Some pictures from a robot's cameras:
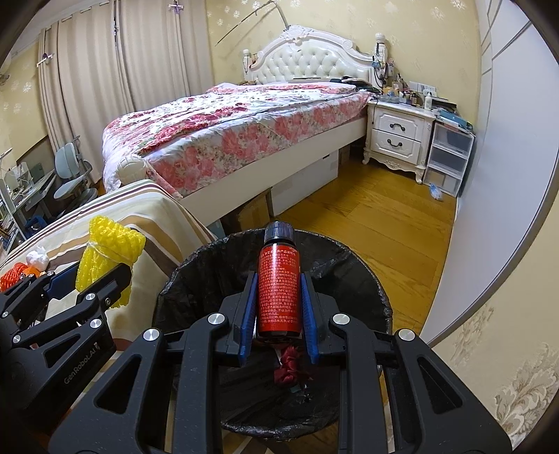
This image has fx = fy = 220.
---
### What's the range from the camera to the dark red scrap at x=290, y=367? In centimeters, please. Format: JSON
{"result_cm": 25.6}

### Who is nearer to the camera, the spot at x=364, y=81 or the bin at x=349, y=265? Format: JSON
{"result": "bin at x=349, y=265"}

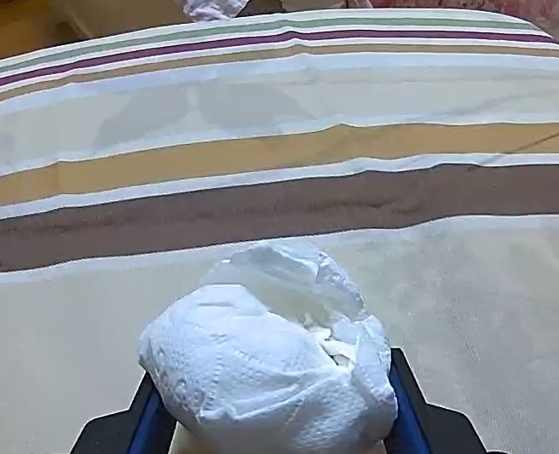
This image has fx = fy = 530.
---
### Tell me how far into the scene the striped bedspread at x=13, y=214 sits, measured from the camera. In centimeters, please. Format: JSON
{"result_cm": 19.5}

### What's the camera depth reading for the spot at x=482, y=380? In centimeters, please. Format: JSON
{"result_cm": 13.7}

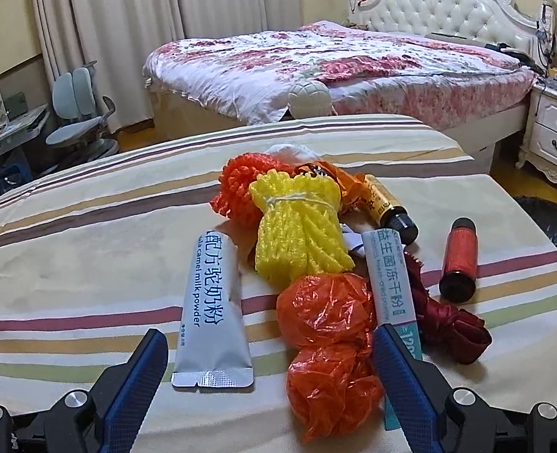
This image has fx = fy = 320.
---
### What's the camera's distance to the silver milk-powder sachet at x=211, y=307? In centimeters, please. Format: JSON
{"result_cm": 16.6}

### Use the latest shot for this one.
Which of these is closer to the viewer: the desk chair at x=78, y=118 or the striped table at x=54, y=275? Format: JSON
{"result": "striped table"}

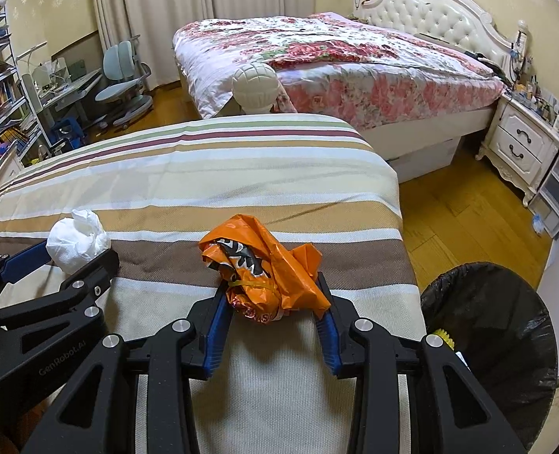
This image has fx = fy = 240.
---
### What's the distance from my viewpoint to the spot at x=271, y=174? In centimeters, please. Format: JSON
{"result_cm": 18.4}

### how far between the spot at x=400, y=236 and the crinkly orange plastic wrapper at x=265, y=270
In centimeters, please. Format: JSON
{"result_cm": 9.8}

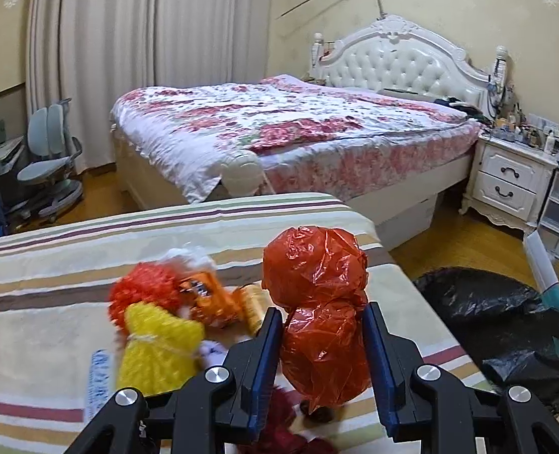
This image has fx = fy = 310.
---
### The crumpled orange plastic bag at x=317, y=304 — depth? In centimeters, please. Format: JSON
{"result_cm": 11.3}

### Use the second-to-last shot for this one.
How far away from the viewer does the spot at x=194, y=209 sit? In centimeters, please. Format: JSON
{"result_cm": 16.3}

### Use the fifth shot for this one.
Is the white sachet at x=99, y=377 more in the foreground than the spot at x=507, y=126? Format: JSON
{"result": true}

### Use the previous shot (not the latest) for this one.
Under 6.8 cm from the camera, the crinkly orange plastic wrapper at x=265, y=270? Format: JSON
{"result": false}

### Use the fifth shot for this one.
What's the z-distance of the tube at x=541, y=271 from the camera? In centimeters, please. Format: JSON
{"result_cm": 15.5}

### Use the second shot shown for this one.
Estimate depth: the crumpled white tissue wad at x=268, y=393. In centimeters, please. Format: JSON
{"result_cm": 8.7}

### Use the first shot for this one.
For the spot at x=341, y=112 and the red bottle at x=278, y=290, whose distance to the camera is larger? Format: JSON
{"result": "spot at x=341, y=112"}

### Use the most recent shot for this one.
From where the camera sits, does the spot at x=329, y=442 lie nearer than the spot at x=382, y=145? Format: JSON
{"result": true}

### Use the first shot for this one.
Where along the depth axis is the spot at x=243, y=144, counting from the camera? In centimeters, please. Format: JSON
{"result_cm": 80.8}

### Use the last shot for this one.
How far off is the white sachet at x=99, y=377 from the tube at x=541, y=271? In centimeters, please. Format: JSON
{"result_cm": 31.6}

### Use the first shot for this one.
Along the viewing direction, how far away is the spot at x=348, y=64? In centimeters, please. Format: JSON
{"result_cm": 153.8}

